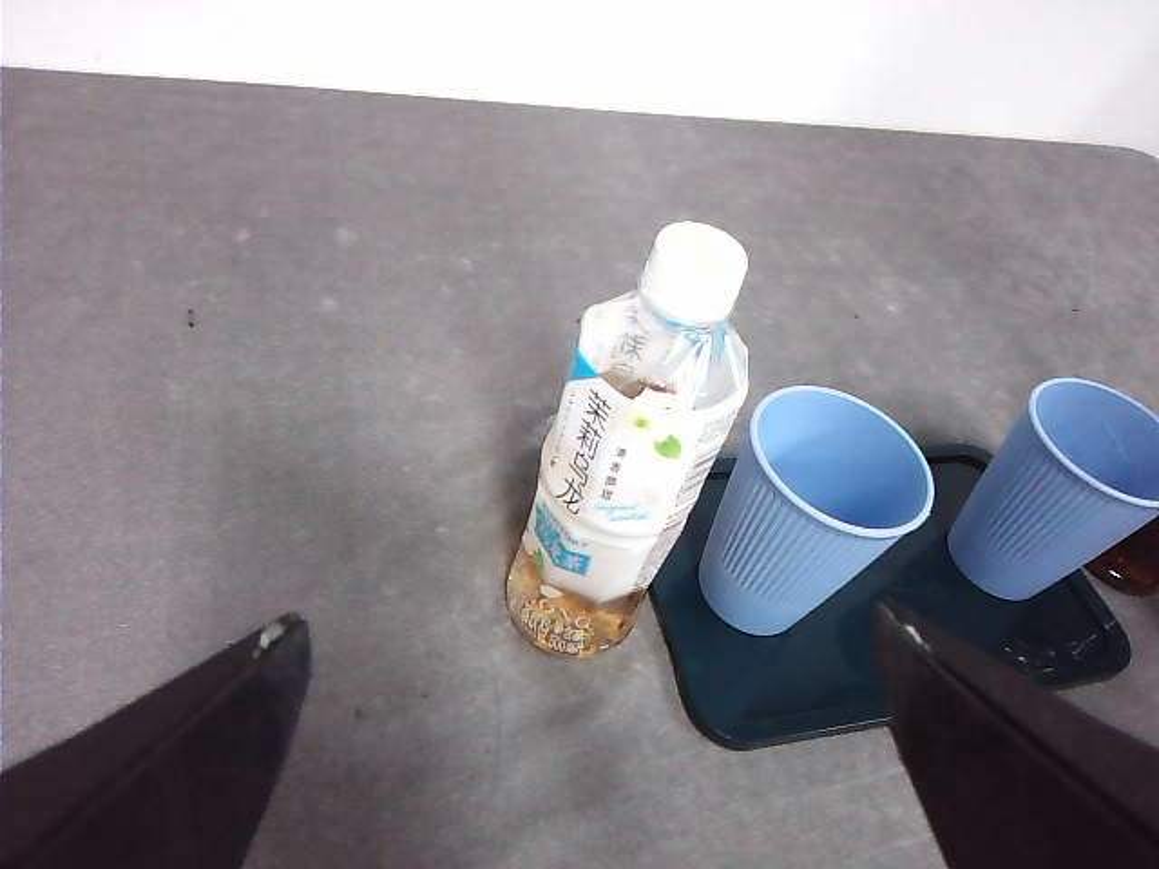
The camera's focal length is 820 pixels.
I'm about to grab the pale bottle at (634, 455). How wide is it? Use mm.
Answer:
Probably around 59 mm.
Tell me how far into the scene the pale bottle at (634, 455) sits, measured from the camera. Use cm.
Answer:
27.8 cm from the camera.
